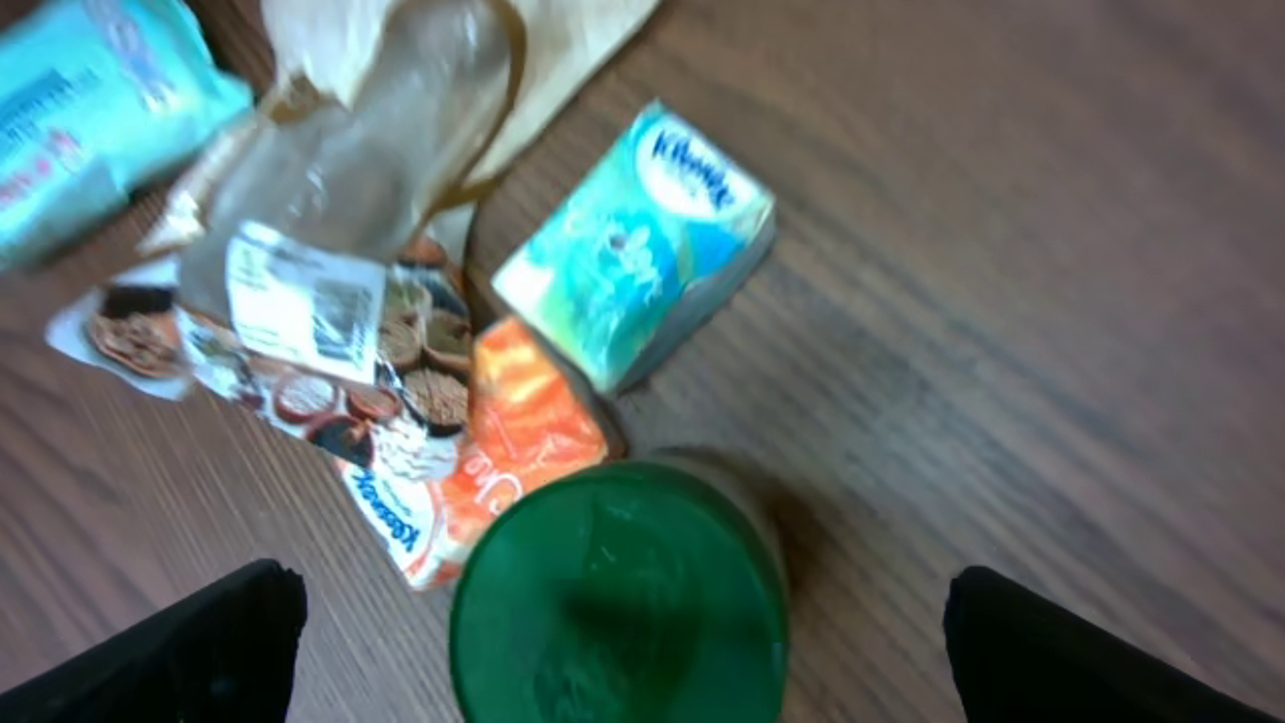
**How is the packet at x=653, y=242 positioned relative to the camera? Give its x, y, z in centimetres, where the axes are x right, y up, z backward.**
(0.5, 3.2, -18.0)

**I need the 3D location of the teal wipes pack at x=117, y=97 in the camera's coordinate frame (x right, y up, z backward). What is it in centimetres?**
(-19.3, 9.7, -24.0)

